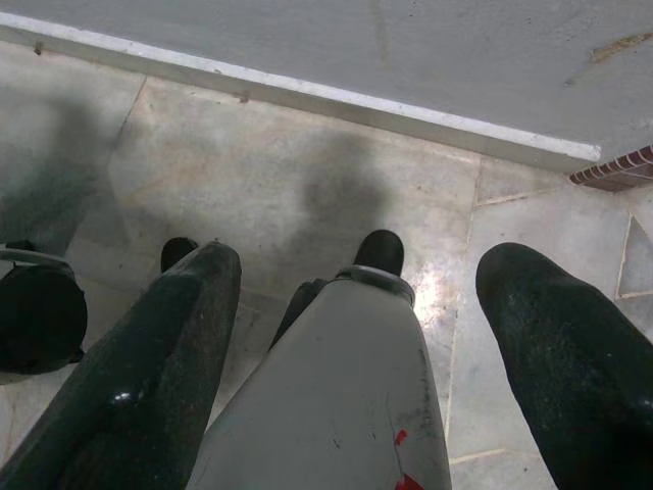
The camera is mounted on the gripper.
Q: Is it the case that the surface at column 498, row 15 is closer to the camera than the surface at column 16, row 244? (Y/N)
A: Y.
Q: Compute the depth of the surface at column 415, row 169 in camera coordinates.
A: About 59.8 cm.
Q: Estimate the distance from the camera to the surface at column 31, row 438.
A: About 5.3 cm.
Q: Estimate how far from the lens the surface at column 630, row 277 is.
A: About 55.6 cm.
